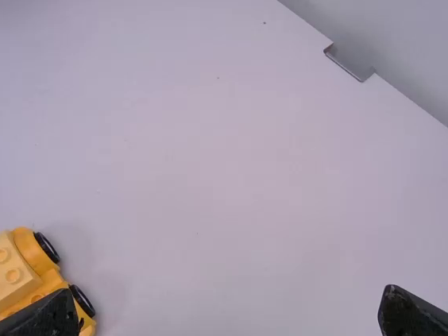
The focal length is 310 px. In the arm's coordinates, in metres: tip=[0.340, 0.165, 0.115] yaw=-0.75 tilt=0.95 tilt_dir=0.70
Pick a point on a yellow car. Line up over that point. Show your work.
Yellow car: pixel (14, 266)
Going straight down, the gripper lands at: (197, 333)
Offset right in the picture: about -0.118 m
Offset up in the picture: about 0.035 m
Picture right, in the arm's axes = (cos(yaw), sin(yaw)) = (cos(-0.75), sin(-0.75)) = (0.732, -0.682)
Picture up, in the arm's axes = (-sin(yaw), cos(yaw)) = (0.682, 0.732)
Move = offset right * picture right + offset up * picture up = -0.118 * (0.732, -0.682) + 0.035 * (0.682, 0.732) = (-0.063, 0.106) m
Target = tip + move = (0.340, 0.165) + (-0.063, 0.106) = (0.277, 0.271) m
Length of the move = sqrt((-0.063)^2 + 0.106^2) = 0.123 m
Already lined up (within 0.02 m)? 0.123 >= 0.02, so no
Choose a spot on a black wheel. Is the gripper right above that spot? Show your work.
Black wheel: pixel (48, 248)
Going straight down, the gripper lands at: (197, 333)
Offset right in the picture: about -0.107 m
Offset up in the picture: about 0.052 m
Picture right, in the arm's axes = (cos(yaw), sin(yaw)) = (cos(-0.75), sin(-0.75)) = (0.732, -0.682)
Picture up, in the arm's axes = (-sin(yaw), cos(yaw)) = (0.682, 0.732)
Move = offset right * picture right + offset up * picture up = -0.107 * (0.732, -0.682) + 0.052 * (0.682, 0.732) = (-0.043, 0.111) m
Target = tip + move = (0.340, 0.165) + (-0.043, 0.111) = (0.297, 0.276) m
Length of the move = sqrt((-0.043)^2 + 0.111^2) = 0.119 m
Lined up (within 0.02 m)? 0.119 >= 0.02, so no
